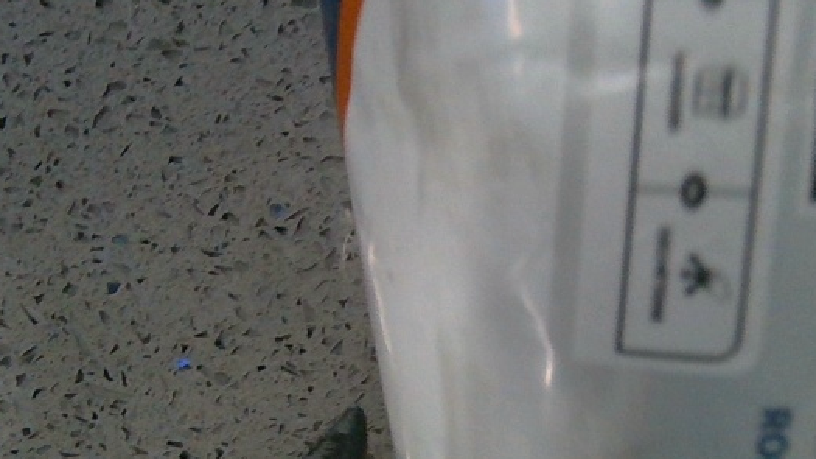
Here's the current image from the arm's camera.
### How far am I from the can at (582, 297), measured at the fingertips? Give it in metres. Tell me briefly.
The Euclidean distance from the gripper fingertips to the can at (582, 297) is 0.05 metres.

